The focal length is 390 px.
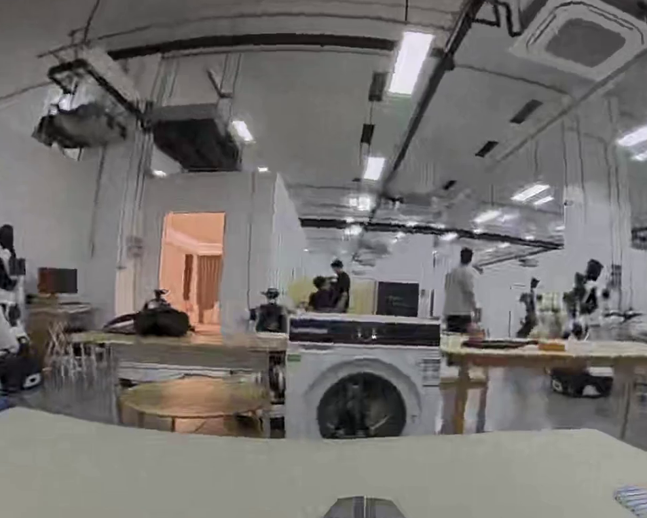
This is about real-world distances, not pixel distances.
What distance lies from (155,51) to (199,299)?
4182 mm

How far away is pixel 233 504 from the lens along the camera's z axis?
0.516m

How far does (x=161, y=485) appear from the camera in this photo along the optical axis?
555mm

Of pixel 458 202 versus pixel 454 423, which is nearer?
pixel 454 423

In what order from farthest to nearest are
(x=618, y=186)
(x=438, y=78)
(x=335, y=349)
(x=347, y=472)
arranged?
(x=618, y=186) → (x=438, y=78) → (x=335, y=349) → (x=347, y=472)

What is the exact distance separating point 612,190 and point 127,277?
334.53 inches

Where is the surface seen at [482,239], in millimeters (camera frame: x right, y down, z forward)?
(3530, -513, 8196)

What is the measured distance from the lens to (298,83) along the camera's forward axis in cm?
721.5

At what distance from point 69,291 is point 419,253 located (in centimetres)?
678.6

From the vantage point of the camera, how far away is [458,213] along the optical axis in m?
8.610

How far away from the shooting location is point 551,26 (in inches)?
98.58

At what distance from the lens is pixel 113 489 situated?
0.512 m

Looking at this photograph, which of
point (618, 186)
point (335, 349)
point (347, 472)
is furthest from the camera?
point (618, 186)

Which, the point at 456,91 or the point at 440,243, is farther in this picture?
the point at 440,243

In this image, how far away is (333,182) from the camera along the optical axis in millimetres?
8914

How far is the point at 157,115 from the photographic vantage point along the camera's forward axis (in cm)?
505.5

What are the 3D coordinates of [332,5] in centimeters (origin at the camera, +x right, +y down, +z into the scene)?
(2.8, -300.8, 400.3)

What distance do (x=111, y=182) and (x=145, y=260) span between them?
1481mm

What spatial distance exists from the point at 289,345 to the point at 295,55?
20.720 ft

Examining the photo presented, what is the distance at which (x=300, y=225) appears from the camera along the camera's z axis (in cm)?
865.9

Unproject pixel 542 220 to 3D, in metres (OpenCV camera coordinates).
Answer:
(4.917, -1.038, 7.857)

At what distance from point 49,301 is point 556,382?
649.3cm

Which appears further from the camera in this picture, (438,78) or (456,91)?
(456,91)
